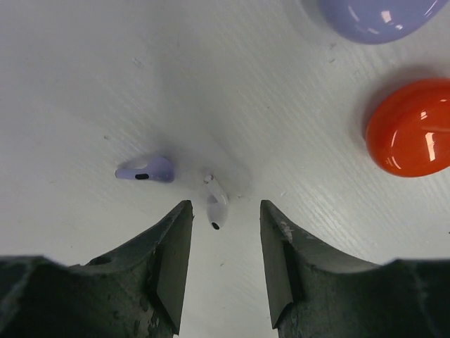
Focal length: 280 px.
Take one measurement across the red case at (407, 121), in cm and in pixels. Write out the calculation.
Real span ≈ 4.5 cm
Opposite edges: (407, 84), (407, 177)
Span in the image = 177 − 84 = 93 px
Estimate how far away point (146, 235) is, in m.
0.09
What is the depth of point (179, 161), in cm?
15.0
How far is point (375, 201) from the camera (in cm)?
17.0
